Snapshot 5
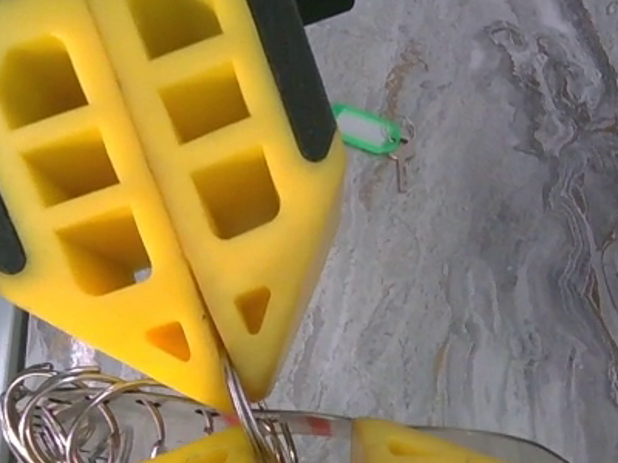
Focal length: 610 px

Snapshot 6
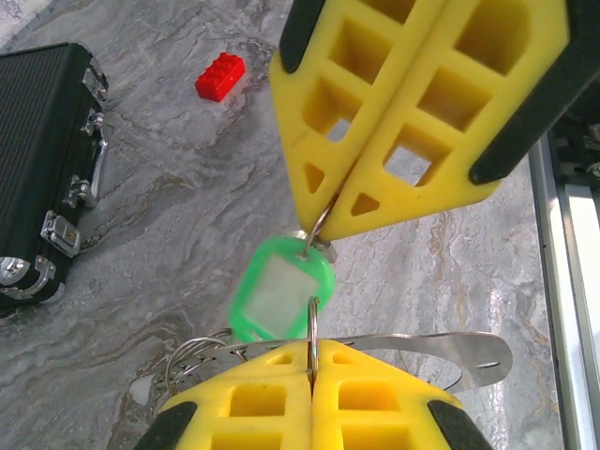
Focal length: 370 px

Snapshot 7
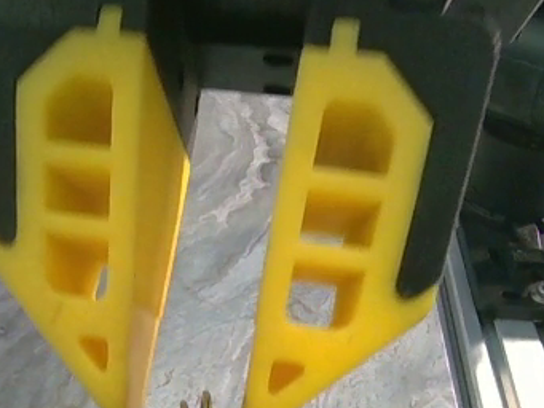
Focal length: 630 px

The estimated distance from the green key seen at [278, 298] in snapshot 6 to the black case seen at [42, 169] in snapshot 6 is 316 millimeters.
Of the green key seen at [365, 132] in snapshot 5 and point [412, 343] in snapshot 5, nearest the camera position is point [412, 343] in snapshot 5.
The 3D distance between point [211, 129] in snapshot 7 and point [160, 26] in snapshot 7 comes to 436 millimeters.
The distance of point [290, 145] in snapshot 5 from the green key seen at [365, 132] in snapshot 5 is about 248 millimeters.
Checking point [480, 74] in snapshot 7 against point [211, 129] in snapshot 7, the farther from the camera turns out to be point [211, 129] in snapshot 7.
